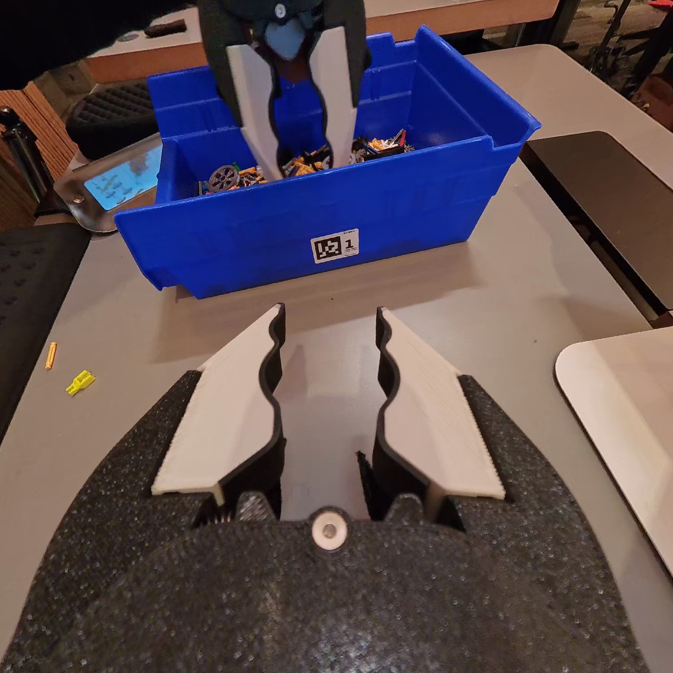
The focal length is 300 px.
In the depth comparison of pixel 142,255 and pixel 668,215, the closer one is pixel 142,255.
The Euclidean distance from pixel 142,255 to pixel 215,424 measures 0.193 metres.
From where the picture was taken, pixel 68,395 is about 0.233 metres away.
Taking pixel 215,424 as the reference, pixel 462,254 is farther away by 0.208 metres.
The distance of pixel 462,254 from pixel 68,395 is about 0.360 metres.
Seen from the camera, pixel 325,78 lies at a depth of 0.198 metres.
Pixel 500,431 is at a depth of 0.075 metres.
